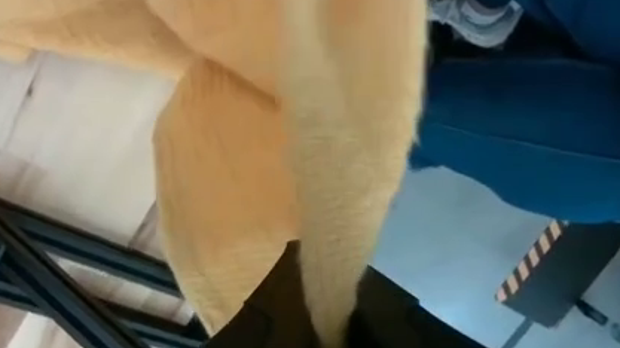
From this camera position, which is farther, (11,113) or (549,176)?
(549,176)

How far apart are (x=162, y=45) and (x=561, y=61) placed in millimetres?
519

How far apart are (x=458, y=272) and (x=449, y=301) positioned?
0.338 feet

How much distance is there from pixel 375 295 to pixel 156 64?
275 millimetres

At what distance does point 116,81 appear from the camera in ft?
1.121

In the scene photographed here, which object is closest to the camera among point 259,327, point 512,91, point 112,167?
point 259,327

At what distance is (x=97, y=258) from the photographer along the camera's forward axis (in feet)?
1.198

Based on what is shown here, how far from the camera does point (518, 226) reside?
1556 millimetres

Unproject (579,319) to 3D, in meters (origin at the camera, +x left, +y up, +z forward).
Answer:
(-0.924, -0.503, 1.762)

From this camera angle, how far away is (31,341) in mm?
374

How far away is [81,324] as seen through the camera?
0.294 metres

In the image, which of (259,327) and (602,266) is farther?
(602,266)

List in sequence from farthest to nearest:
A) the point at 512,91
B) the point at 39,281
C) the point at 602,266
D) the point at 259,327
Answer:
1. the point at 602,266
2. the point at 512,91
3. the point at 39,281
4. the point at 259,327

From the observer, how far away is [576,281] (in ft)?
5.226

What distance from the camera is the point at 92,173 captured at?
358 mm

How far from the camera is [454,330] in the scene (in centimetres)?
6.6

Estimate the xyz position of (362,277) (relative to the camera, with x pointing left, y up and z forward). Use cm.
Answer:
(-0.9, -1.7, 8.3)

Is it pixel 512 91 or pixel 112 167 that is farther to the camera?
pixel 512 91

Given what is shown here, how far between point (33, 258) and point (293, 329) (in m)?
0.295

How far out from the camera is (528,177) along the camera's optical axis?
63.3 cm

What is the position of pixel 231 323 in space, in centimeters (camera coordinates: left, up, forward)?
(1.1, -2.1, 6.5)

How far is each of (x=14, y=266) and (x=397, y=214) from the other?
1.123 metres

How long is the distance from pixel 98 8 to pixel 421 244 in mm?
1243
